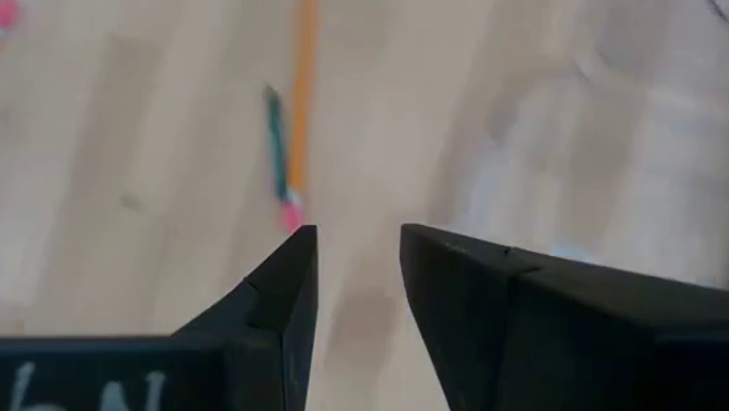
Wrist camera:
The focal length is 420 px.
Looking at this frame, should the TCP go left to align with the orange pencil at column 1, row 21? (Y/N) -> Y
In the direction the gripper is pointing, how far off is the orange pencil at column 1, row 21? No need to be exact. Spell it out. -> ten inches
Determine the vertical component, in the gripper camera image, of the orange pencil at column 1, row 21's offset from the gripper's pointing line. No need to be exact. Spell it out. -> up two inches
